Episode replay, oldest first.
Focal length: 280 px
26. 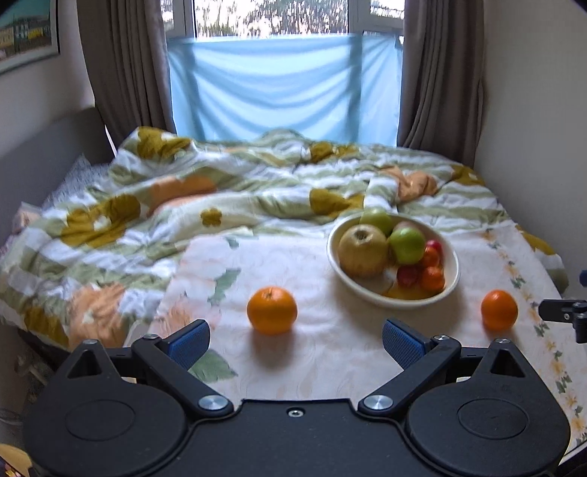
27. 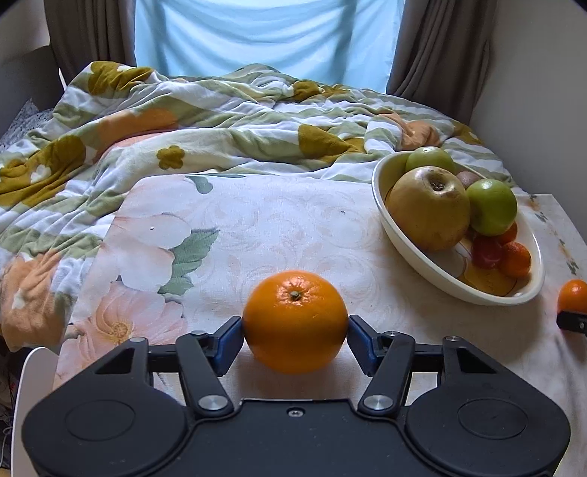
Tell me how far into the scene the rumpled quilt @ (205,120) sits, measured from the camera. 0.707 metres
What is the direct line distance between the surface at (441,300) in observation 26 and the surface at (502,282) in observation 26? 0.139 metres
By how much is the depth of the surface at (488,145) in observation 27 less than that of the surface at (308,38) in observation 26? 0.192 metres
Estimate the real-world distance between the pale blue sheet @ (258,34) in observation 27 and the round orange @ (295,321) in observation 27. 1.418 metres
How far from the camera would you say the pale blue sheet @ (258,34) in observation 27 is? 1.084 metres
